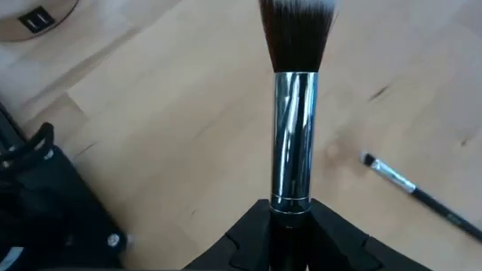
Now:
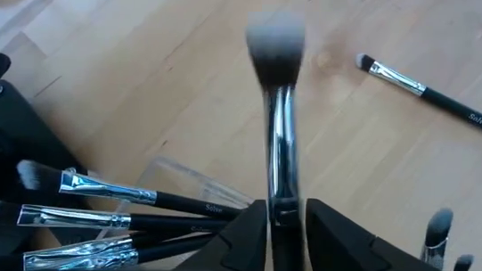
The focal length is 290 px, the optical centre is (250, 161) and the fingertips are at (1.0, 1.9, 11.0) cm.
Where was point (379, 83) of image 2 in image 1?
[378, 177]
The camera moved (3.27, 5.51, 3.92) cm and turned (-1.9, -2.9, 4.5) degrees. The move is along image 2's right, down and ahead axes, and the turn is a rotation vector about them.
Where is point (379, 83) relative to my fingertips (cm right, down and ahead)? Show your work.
Same point in image 1: (378, 177)
Lens distortion: small
Without the rotation = (378, 177) rotated by (1.9, 2.9, -4.5) degrees = (396, 157)
Disparity in y = 157 − 83 = 74 px
Pixels from centre = 157 − 161 = -4 px
Depth = (focal length × move down − pixels from centre × move ahead) ÷ disparity = (290 × 5.51 − (-4) × 3.92) ÷ 74 = (1597.9 − (-15.68)) ÷ 74 = 1613.58 ÷ 74 = 21.8 cm
Right of the camera = (x − centre x) × depth ÷ focal length = (379 − 250) × 21.8 ÷ 290 = 9.7 cm
Down from the camera = (y − centre y) × depth ÷ focal length = (83 − 161) × 21.8 ÷ 290 = -5.9 cm
Offset = (right, down, depth) − fingertips = (9.7, -5.9, 21.8) − (1.0, 1.9, 11.0) = (8.7, -7.8, 10.8) cm
Between the fingers? no
